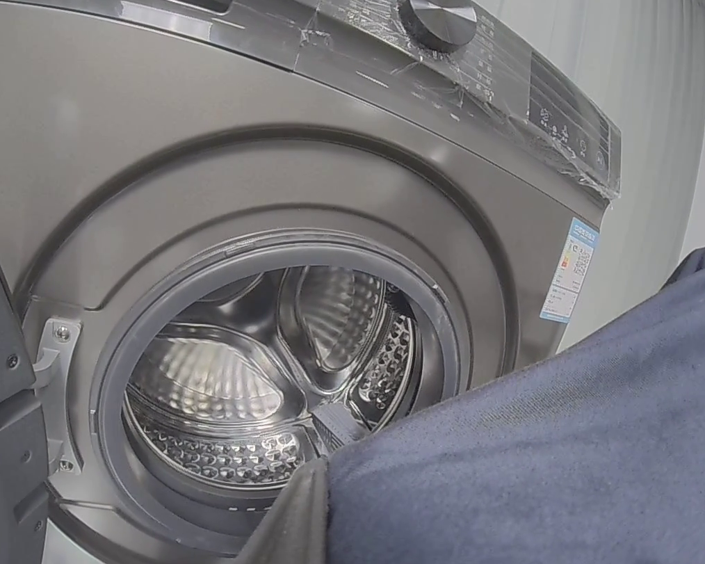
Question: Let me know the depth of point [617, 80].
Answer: 1124 millimeters

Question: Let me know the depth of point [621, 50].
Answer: 1103 millimeters

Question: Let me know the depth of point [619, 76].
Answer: 1125 millimeters

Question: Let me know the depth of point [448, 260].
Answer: 298 millimeters

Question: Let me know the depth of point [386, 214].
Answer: 264 millimeters

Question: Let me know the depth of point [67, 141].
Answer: 158 millimeters

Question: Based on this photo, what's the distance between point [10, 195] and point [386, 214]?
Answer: 246 millimeters

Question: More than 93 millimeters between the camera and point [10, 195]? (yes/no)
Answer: yes

